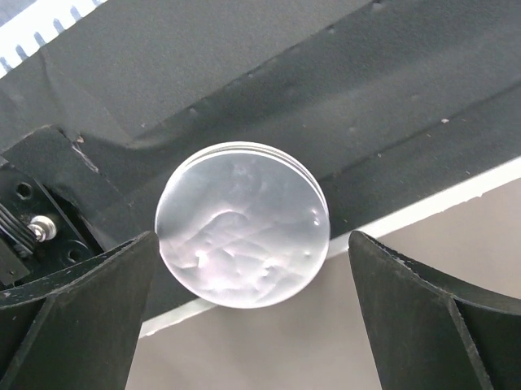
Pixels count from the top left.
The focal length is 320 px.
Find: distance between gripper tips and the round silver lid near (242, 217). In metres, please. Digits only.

0.024

